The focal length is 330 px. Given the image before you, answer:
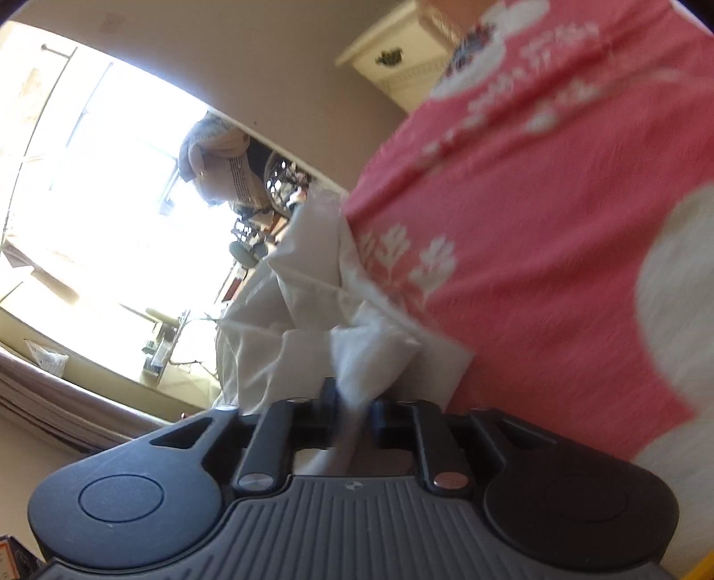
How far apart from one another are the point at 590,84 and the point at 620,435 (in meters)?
0.196

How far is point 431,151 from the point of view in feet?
0.757

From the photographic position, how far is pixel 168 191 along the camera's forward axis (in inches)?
95.52

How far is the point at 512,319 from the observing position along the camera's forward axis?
135 millimetres

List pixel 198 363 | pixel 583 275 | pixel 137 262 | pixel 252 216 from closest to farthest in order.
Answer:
pixel 583 275 < pixel 252 216 < pixel 198 363 < pixel 137 262

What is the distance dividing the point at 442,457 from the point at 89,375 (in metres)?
2.109

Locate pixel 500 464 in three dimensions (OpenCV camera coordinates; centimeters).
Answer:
(3.0, 3.3, 6.0)

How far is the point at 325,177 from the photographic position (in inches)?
48.48

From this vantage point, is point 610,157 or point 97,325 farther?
point 97,325

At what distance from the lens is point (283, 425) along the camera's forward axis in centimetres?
7.8

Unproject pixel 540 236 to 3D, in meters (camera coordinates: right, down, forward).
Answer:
(0.086, -0.033, 0.137)

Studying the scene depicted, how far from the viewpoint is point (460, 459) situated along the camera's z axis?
0.063m

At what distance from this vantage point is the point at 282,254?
8.25 inches

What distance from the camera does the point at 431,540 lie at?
4.0 cm

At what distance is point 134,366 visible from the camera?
1740 millimetres

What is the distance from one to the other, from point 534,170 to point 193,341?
249.9cm

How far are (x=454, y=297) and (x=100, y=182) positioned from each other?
3.198 m

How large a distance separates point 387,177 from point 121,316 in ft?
7.961

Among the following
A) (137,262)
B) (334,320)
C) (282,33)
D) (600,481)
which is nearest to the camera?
(600,481)

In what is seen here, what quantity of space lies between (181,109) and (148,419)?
235.9 cm

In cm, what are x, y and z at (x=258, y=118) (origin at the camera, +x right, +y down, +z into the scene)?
(-34.9, -67.3, 102.7)

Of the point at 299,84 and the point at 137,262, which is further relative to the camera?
the point at 137,262

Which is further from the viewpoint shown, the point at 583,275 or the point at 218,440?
the point at 583,275
